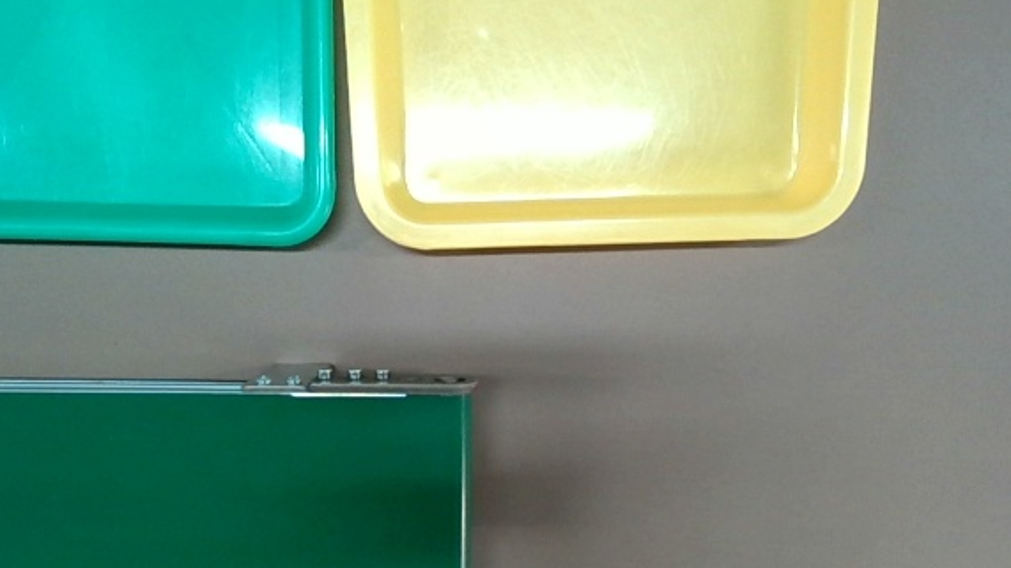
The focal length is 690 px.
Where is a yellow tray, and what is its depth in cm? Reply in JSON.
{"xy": [549, 96], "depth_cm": 37.2}
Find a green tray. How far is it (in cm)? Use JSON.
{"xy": [117, 96], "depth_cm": 37.3}
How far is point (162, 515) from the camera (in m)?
0.348
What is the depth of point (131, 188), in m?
0.383
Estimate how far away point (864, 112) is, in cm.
34.7
